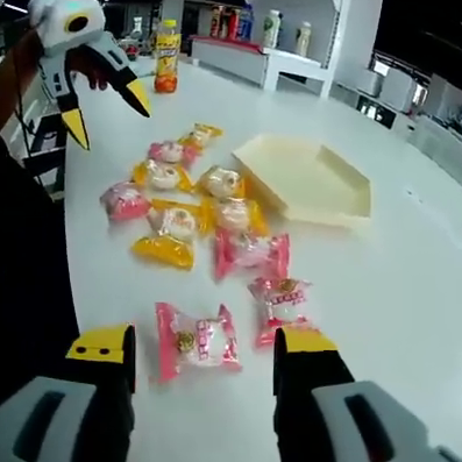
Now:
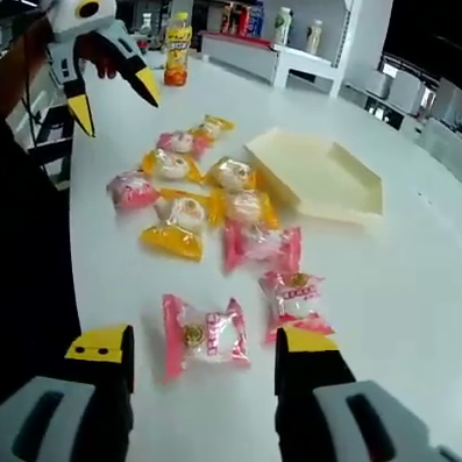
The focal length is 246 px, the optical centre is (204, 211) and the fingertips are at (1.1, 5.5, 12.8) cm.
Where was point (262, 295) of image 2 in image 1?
[252, 300]
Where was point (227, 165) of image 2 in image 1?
[216, 174]
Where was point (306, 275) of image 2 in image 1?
[294, 280]
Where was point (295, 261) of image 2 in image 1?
[283, 267]
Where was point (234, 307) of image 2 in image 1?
[223, 314]
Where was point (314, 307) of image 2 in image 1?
[302, 312]
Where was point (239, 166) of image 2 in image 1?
[228, 175]
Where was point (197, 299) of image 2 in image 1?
[189, 306]
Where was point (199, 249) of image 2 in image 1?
[190, 258]
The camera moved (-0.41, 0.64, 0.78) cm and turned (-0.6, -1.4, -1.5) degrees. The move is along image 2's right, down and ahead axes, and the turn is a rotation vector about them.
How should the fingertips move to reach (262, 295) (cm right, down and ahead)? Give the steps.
In image 1: (252, 300)
Lens distortion: small
With the camera's turn undone = (252, 300) rotated by (0.6, 1.4, 1.5) degrees = (256, 299)
Disparity in x = 256 - 262 = -6 px, too small to triangulate
Depth ≈ 18.4 cm
Right of the camera ≈ 4.6 cm
Down from the camera ≈ 6.6 cm
Offset = (right, down, depth) - fingertips = (4.6, 6.6, 18.4) - (1.1, 5.5, 12.8) = (3.5, 1.1, 5.6) cm
Would the fingertips close on that exact spot? no
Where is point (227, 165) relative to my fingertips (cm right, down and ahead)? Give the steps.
In image 1: (216, 174)
Lens distortion: small
With the camera's turn undone = (216, 174) rotated by (0.6, 1.4, 1.5) degrees = (223, 172)
Disparity in y = 172 - 165 = 7 px, too small to triangulate
Depth ≈ 27.4 cm
Right of the camera = (x - centre x) · depth / focal length = (227 - 204) · 27.4 / 246 = 2.6 cm
Down from the camera = (y - centre y) · depth / focal length = (165 - 211) · 27.4 / 246 = -5.1 cm
Offset = (right, down, depth) - fingertips = (2.6, -5.1, 27.4) - (1.1, 5.5, 12.8) = (1.5, -10.6, 14.6) cm
Would the fingertips close on that exact spot? no
